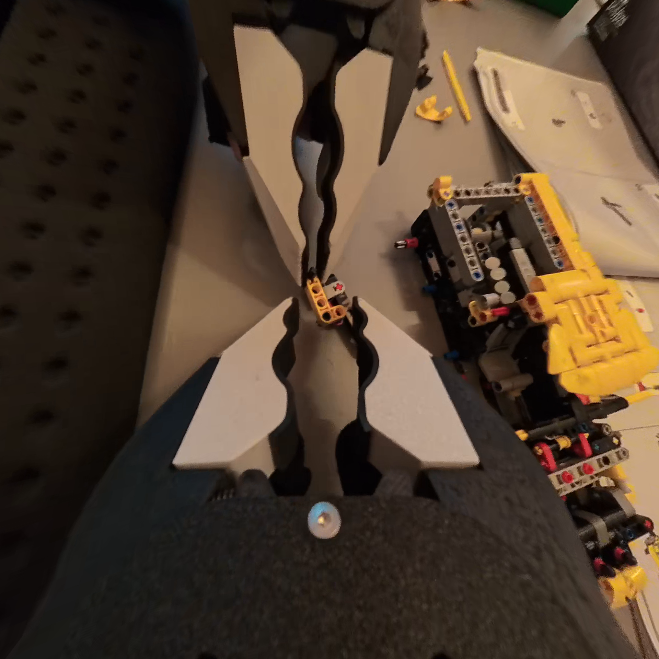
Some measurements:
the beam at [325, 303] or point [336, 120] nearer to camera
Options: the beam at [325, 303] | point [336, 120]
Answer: point [336, 120]
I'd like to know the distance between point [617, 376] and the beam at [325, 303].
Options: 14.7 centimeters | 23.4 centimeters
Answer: 14.7 centimeters
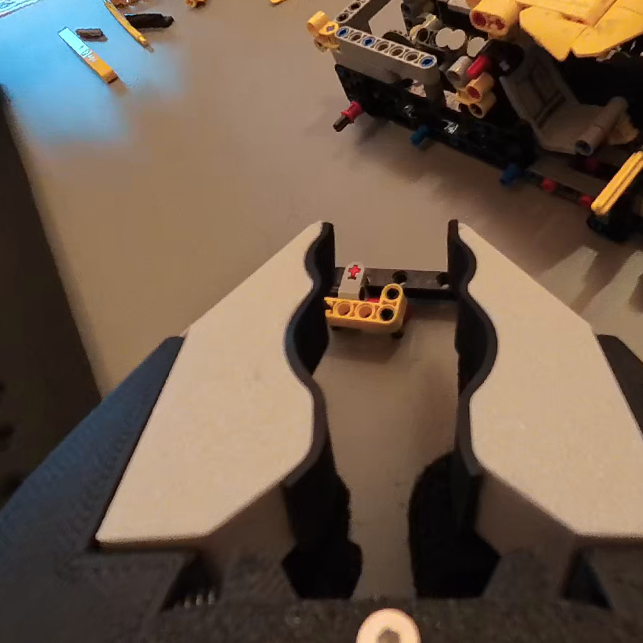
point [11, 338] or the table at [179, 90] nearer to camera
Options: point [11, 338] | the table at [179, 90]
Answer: point [11, 338]
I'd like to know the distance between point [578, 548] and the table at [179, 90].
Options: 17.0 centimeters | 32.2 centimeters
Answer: 32.2 centimeters
